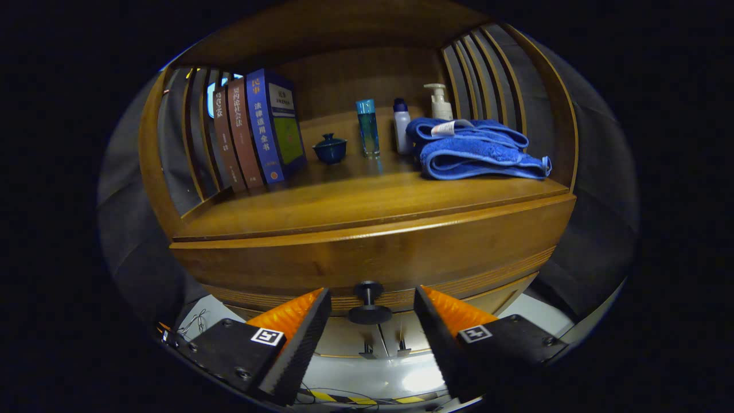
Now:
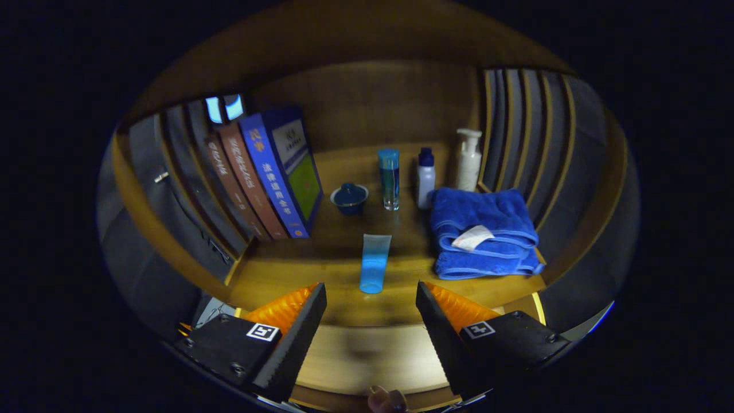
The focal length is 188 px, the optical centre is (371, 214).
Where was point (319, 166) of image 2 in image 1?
[304, 132]
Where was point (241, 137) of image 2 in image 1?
[243, 85]
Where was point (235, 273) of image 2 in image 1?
[197, 210]
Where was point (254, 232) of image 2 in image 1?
[230, 179]
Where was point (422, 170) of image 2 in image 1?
[397, 114]
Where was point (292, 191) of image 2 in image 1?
[275, 133]
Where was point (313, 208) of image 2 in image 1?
[293, 162]
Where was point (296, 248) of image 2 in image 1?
[269, 190]
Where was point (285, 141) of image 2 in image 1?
[276, 96]
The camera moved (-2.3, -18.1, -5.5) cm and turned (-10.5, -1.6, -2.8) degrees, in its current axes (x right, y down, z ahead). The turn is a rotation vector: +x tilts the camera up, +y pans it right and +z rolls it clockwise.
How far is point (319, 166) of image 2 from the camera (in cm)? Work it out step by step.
Same point in image 1: (304, 132)
Lens distortion: too large to triangulate
Depth ~ 41.8 cm
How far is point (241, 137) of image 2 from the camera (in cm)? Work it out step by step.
Same point in image 1: (243, 85)
Lens distortion: too large to triangulate
Depth ~ 19.8 cm
